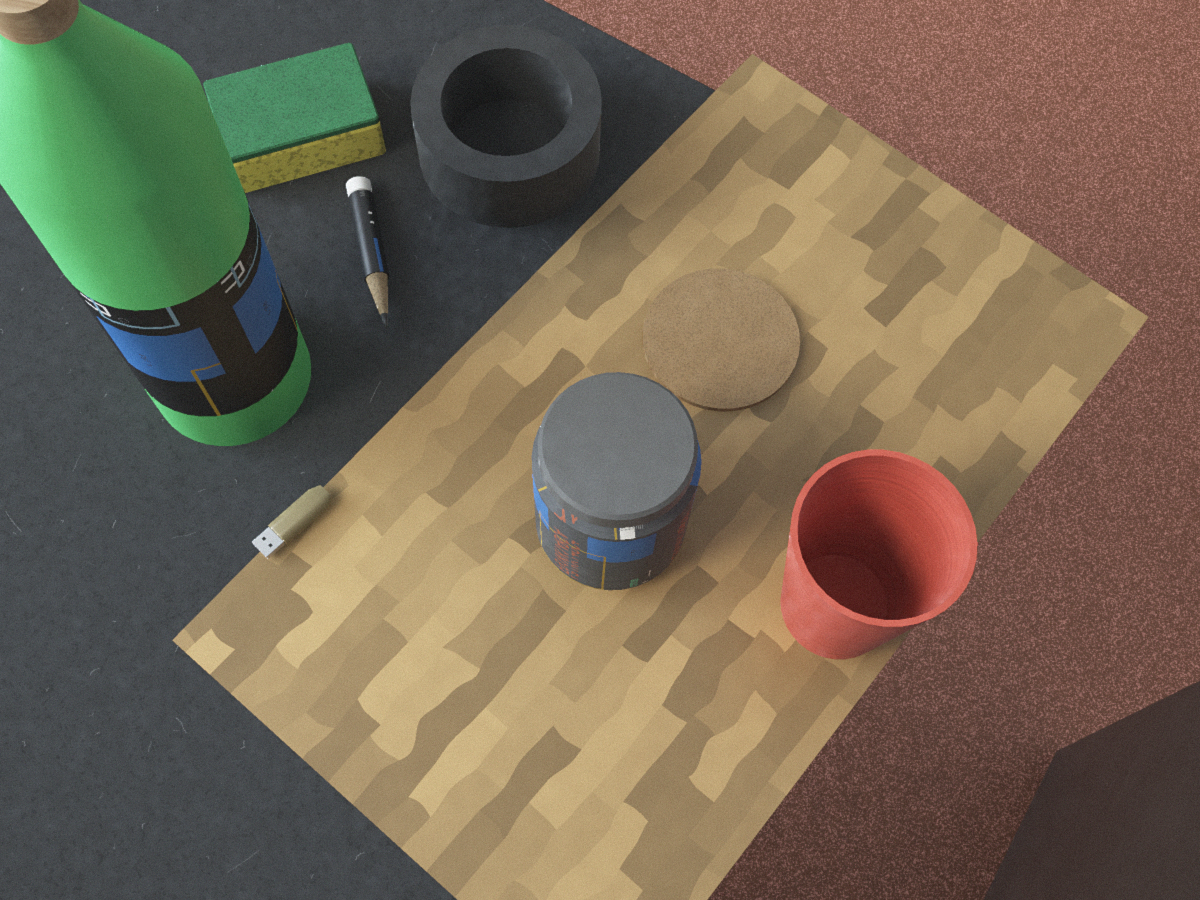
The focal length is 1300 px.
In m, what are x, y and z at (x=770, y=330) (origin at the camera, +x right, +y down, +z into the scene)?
(0.098, -0.069, 0.748)

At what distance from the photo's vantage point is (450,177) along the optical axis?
74.5cm

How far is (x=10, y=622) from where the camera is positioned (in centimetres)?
67.8

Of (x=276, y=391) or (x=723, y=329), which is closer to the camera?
(x=276, y=391)

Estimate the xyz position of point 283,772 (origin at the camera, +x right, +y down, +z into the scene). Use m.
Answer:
(-0.158, 0.161, 0.652)

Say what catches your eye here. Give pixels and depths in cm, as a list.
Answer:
- cup (873, 552): 68.0 cm
- plug (293, 521): 69.1 cm

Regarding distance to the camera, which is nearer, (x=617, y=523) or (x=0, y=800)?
(x=617, y=523)

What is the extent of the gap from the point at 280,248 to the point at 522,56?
0.18m

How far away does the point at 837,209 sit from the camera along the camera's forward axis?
2.577ft

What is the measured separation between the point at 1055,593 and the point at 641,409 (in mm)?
1060

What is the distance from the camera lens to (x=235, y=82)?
767 millimetres

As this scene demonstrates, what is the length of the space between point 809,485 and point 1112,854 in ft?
2.20

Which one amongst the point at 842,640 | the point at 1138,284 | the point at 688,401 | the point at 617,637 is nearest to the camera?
the point at 842,640

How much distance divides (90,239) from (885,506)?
0.38 metres

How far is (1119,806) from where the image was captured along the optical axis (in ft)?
3.73

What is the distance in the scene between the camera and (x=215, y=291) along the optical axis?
0.58 m

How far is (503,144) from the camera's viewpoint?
0.80 m

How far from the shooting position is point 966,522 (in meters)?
0.59
